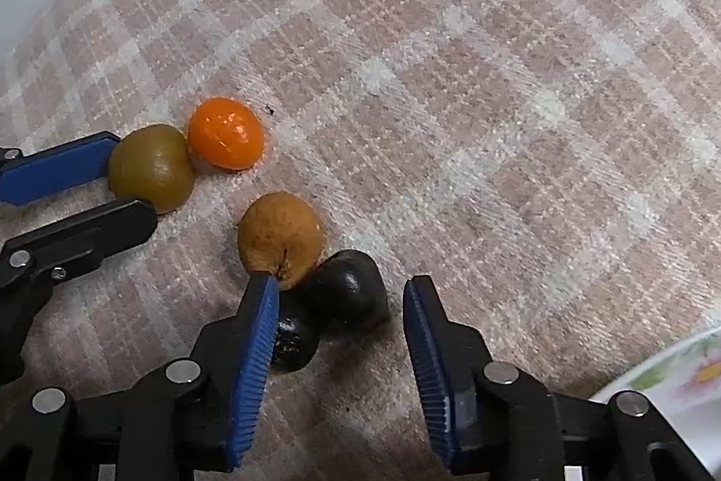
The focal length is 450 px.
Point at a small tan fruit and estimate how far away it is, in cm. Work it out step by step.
Position in the image: (281, 240)
Opposite edges: (242, 218), (318, 258)
Size in pixels = √((318 − 242)² + (258 − 218)²) = 86 px
Physical size ≈ 2.6 cm
Depth = focal length × physical size / size in pixels = 450 × 2.6 / 86 = 13.6 cm
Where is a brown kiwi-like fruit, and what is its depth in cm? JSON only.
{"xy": [151, 168], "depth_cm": 14.7}
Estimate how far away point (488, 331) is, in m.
0.126
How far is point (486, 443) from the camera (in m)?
0.063
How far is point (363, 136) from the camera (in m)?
0.156
